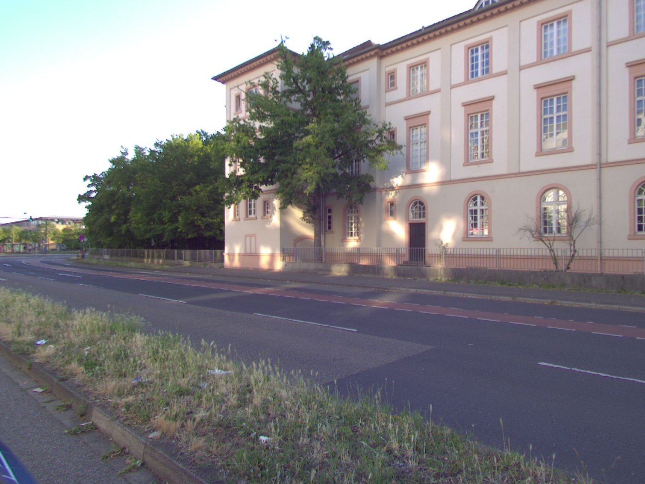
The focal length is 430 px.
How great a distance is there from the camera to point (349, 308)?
10435 millimetres

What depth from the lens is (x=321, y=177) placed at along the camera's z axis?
2062cm

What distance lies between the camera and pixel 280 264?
82.5 ft

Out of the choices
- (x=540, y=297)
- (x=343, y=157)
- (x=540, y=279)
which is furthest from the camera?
(x=343, y=157)

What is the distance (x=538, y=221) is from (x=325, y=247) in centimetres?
1310

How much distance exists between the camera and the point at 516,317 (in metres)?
9.49

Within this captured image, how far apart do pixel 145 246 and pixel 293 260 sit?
100 ft

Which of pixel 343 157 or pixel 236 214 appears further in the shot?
pixel 236 214

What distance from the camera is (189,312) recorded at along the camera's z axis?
32.4ft

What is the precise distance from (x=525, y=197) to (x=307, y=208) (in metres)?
12.8

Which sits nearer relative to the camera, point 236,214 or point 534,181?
point 534,181

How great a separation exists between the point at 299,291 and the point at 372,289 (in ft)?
9.62

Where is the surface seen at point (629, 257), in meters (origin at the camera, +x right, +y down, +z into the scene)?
(12.22, 0.59, 16.62)

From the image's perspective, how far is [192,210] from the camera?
32.6m

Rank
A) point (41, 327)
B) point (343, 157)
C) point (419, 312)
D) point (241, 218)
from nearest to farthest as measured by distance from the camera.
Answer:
point (41, 327), point (419, 312), point (343, 157), point (241, 218)

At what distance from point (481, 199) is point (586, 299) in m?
9.94

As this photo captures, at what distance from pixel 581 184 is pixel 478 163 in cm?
481

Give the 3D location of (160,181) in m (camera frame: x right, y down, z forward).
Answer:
(-13.15, -4.79, 35.15)

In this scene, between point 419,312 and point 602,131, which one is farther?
point 602,131

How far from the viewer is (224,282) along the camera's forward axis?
20.1 meters

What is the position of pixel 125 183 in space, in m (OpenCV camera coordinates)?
(-17.98, -5.21, 39.42)

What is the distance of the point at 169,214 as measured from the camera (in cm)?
3425

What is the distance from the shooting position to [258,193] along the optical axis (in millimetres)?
23989
